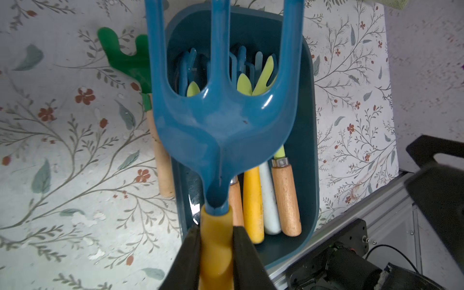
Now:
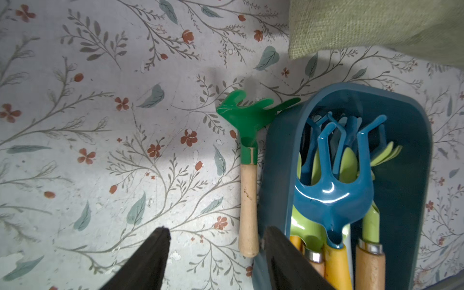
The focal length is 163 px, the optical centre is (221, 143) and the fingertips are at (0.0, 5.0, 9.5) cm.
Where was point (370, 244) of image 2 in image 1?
[278, 160]
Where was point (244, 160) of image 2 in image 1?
[147, 107]
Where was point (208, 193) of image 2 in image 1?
[121, 149]
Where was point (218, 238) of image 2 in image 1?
[144, 191]
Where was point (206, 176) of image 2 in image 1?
[115, 132]
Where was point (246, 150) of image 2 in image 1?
[146, 97]
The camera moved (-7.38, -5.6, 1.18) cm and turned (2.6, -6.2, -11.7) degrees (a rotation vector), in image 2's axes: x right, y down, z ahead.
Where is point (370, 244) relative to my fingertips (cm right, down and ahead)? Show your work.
In image 1: (278, 160)
Lens distortion: small
With the camera's turn undone = (278, 160) rotated by (-2.6, 6.2, 11.7) degrees = (293, 182)
Parallax in x = 293 − 370 = -77 px
Pixels from centre = 293 − 221 = 72 px
Depth = (focal length × move right − pixels from centre × move ahead) ÷ parallax = (163 × (-7.38) − 72 × 1.18) ÷ (-77) = (-1202.94 − 84.96) ÷ (-77) = -1287.9 ÷ (-77) = 16.7 cm
Right of the camera ≈ 15.5 cm
Down from the camera ≈ 9.8 cm
From the fingertips = (right, down, depth) − fingertips = (15.5, 9.8, 16.7) − (0.0, 5.0, 9.5) = (15.5, 4.8, 7.2) cm
Between the fingers? no
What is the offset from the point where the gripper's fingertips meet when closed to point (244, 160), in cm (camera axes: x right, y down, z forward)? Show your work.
In image 1: (147, 107)
Lens distortion: small
With the camera's turn undone = (147, 107) rotated by (-2.6, 6.2, 11.7) degrees = (175, 104)
Parallax in x = 175 − 244 = -69 px
Pixels from centre = 175 − 221 = -46 px
Depth = (focal length × move right − pixels from centre × move ahead) ÷ parallax = (163 × (-7.38) − (-46) × 1.18) ÷ (-69) = (-1202.94 − (-54.28)) ÷ (-69) = -1148.66 ÷ (-69) = 16.6 cm
Right of the camera = (x − centre x) × depth ÷ focal length = (244 − 221) × 16.6 ÷ 163 = 2.3 cm
Down from the camera = (y − centre y) × depth ÷ focal length = (160 − 143) × 16.6 ÷ 163 = 1.7 cm
From the fingertips = (right, down, depth) − fingertips = (2.3, 1.7, 16.6) − (0.0, 5.0, 9.5) = (2.3, -3.3, 7.1) cm
Between the fingers? no
